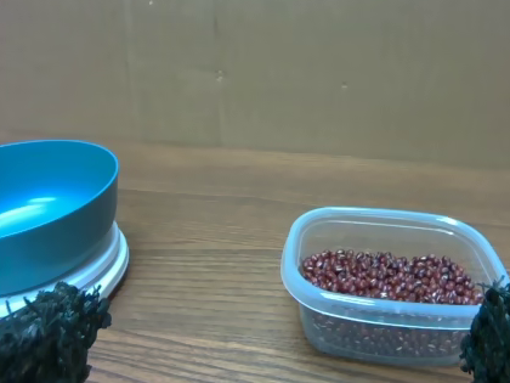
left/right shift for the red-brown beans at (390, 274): right by 8 centimetres
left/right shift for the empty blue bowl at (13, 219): left by 26 centimetres
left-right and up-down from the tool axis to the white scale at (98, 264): left by 16 centimetres, down by 14 centimetres
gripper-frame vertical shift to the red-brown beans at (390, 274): down by 14 centimetres
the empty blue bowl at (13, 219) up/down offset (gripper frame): down by 13 centimetres
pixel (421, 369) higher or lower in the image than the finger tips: lower
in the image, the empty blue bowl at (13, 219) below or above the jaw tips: above
